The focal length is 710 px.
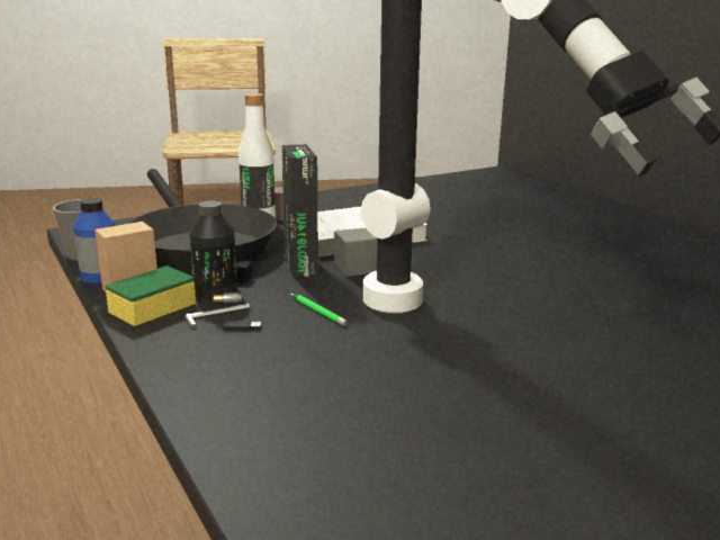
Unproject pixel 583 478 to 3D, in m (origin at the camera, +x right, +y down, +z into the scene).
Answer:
(0.196, 0.184, 0.624)

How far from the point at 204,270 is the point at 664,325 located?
60.9cm

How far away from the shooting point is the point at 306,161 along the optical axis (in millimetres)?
989

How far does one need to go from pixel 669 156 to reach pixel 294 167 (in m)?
0.762

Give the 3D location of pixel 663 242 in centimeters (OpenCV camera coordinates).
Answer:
(52.1, -4.8, 122.0)

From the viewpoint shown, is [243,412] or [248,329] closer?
[243,412]

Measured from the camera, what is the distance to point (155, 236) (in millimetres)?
1183

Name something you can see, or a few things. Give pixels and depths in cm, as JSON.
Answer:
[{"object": "bottle", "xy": [257, 159], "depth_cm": 120.2}, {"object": "pen", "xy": [321, 309], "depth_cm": 92.8}, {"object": "box", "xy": [125, 251], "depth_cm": 95.6}]

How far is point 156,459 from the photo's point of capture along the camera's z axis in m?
1.691

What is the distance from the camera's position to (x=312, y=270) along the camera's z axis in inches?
41.39

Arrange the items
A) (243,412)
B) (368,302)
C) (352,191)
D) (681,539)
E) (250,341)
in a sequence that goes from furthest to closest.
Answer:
(352,191) → (368,302) → (250,341) → (243,412) → (681,539)

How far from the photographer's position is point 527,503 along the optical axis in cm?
59.3

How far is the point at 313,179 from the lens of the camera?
100.1 centimetres

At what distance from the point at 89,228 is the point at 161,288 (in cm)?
17.2

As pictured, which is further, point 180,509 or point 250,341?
point 180,509

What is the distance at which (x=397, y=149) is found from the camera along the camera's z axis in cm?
86.9

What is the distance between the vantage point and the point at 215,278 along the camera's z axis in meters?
0.962

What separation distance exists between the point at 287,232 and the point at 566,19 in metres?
0.523
